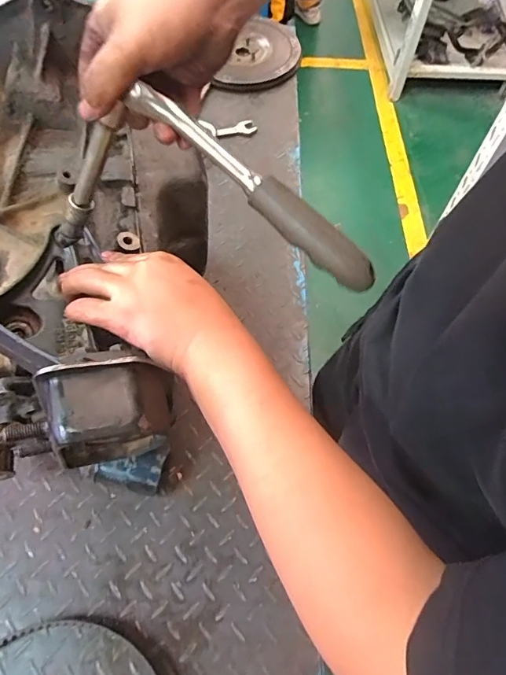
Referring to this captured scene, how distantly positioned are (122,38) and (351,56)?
92.62 inches

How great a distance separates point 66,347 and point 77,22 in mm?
409

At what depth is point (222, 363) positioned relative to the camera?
30.9cm

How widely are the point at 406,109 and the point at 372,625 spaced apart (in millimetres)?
2266

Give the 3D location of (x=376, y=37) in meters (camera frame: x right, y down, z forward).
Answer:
(0.605, -1.465, 2.167)

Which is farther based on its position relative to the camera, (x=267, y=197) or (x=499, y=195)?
(x=267, y=197)

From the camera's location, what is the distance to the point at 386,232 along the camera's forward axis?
5.575 ft

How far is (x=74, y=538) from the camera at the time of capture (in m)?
0.57

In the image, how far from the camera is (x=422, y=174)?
1880 millimetres

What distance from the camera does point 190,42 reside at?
282 millimetres

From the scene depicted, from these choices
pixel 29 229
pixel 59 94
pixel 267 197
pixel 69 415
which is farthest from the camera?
pixel 59 94

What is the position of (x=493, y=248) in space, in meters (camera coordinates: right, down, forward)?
(0.144, -0.053, 0.265)

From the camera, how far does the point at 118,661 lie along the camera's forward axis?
510mm

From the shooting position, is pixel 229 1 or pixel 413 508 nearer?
pixel 229 1

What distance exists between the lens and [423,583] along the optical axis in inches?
8.80

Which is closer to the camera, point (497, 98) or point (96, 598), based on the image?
point (96, 598)

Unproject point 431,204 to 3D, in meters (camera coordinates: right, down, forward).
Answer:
(0.722, -0.535, 1.790)

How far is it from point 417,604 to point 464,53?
2521 mm

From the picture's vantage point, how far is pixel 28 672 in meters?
0.50

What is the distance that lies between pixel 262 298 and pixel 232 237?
146 millimetres

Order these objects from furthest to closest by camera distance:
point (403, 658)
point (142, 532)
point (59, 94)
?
point (142, 532) → point (59, 94) → point (403, 658)

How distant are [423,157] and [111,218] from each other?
1.80m

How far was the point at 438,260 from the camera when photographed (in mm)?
317
